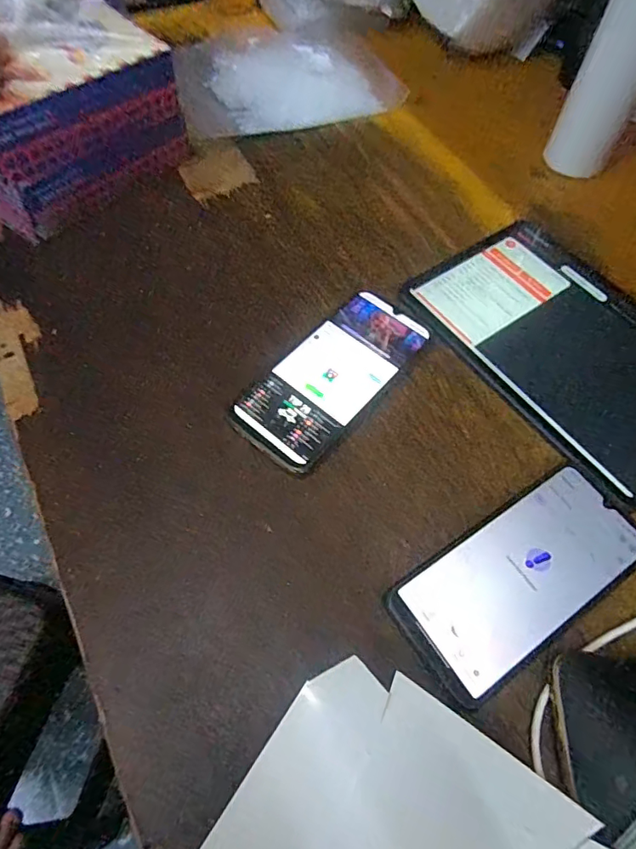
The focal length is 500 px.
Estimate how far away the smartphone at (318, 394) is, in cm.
38.6
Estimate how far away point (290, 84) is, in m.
0.558
